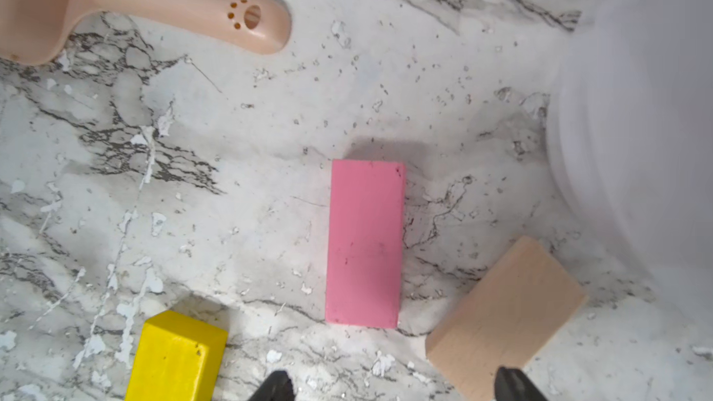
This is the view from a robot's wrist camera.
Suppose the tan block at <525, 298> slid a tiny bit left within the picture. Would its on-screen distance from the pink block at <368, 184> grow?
no
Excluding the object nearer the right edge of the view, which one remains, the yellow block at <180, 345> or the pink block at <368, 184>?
the yellow block
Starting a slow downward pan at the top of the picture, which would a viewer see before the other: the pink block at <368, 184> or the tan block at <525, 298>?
the pink block
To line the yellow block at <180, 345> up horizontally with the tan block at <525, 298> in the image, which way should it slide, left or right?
right
